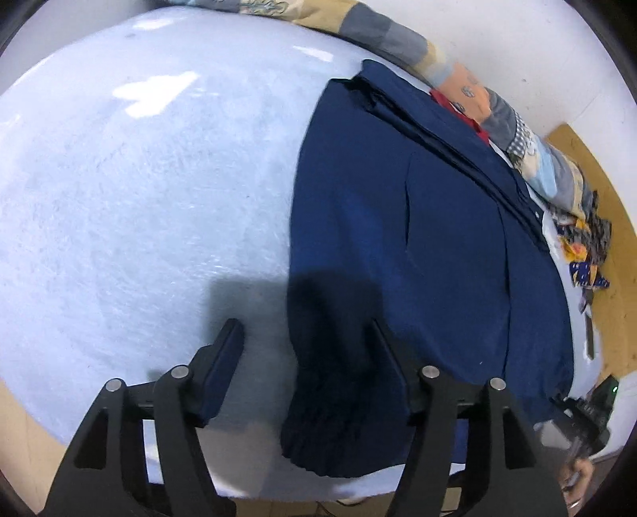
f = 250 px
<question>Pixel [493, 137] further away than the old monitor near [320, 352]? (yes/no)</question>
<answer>This photo doesn't show any old monitor.</answer>
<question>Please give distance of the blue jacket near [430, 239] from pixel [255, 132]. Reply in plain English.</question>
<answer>The blue jacket near [430, 239] and pixel [255, 132] are 6.2 in apart.</answer>
